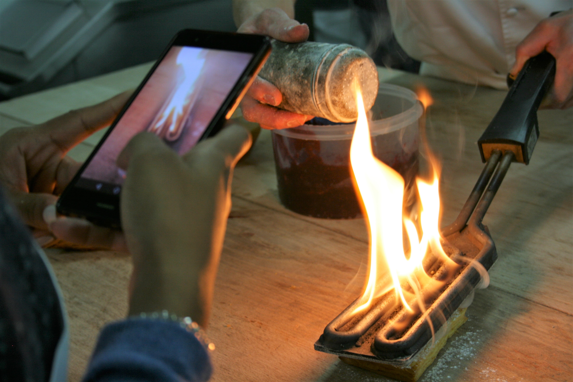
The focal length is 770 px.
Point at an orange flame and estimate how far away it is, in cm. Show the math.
Location: (391, 221)
Edges: (358, 89), (410, 309)
Size in the image = sqrt((410 - 358)^2 + (309 - 89)^2) = 226 px
True size ≈ 23.1 cm
Distance = focal length * true size / size in the image = 770 * 23.1 / 226 = 78.7 cm
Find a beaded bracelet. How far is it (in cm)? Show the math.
Location: (183, 325)
Edges: (142, 312), (214, 343)
Size in the image = sqrt((214 - 142)^2 + (343 - 312)^2) = 78 px
True size ≈ 5.8 cm
Distance = focal length * true size / size in the image = 770 * 5.8 / 78 = 57.3 cm
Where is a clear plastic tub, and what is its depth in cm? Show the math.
Location: (330, 155)
Edges: (279, 193), (421, 112)
Size in the image = sqrt((421 - 279)^2 + (193 - 112)^2) = 163 px
True size ≈ 20.0 cm
Distance = focal length * true size / size in the image = 770 * 20.0 / 163 = 94.5 cm
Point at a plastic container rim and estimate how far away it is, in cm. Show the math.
Location: (373, 125)
Edges: (274, 133), (420, 104)
Size in the image = sqrt((420 - 274)^2 + (133 - 104)^2) = 149 px
True size ≈ 17.8 cm
Distance = focal length * true size / size in the image = 770 * 17.8 / 149 = 92.0 cm
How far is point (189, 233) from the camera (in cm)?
58.4
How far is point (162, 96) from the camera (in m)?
0.759
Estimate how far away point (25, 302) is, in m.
0.523
